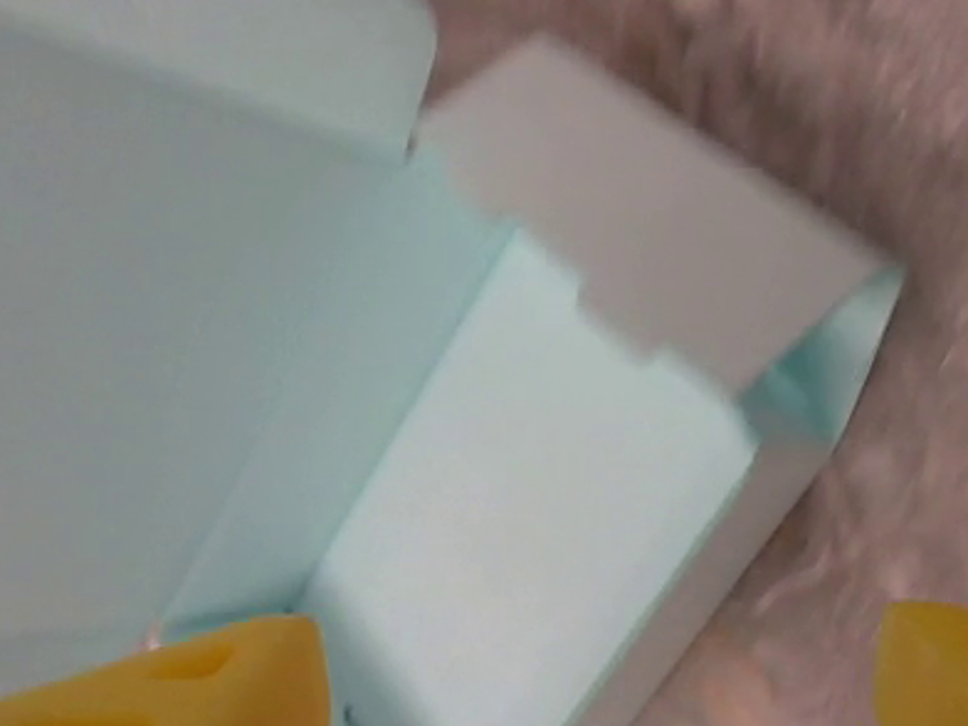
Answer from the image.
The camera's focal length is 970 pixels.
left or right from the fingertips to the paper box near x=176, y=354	left
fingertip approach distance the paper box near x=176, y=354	4 in
